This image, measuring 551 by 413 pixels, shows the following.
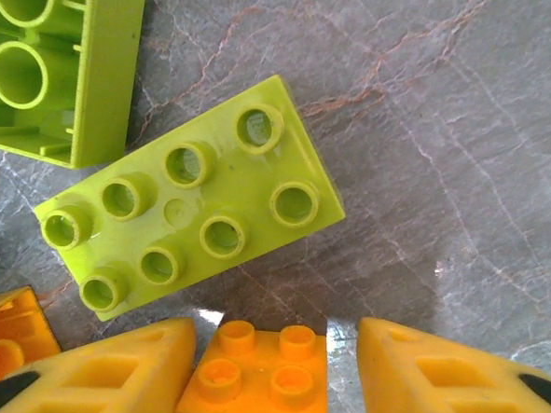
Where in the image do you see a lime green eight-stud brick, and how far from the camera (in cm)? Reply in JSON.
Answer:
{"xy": [194, 196], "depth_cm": 7.5}

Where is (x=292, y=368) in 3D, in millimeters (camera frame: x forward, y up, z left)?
(75, -33, -3)

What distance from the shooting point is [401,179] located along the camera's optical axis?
8.8 centimetres

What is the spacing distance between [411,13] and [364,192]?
0.137ft

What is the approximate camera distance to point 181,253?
78mm

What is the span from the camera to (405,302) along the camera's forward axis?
96 mm

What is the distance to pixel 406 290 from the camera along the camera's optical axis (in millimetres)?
95

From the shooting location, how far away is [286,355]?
0.084 metres

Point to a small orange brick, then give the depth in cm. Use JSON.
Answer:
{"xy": [254, 374], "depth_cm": 7.9}

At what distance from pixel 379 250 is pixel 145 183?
5.9cm

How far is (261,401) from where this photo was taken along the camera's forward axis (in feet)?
0.238

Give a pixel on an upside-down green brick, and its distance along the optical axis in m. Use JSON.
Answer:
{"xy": [59, 62], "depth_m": 0.074}

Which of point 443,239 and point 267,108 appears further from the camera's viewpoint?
point 443,239

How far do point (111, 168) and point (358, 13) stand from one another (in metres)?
0.064

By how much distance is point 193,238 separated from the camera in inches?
3.04

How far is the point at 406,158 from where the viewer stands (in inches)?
3.42

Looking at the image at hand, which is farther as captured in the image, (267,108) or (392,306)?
(392,306)

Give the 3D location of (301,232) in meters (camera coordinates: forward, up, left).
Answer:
(0.074, -0.005, -0.005)

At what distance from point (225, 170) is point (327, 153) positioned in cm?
2.9
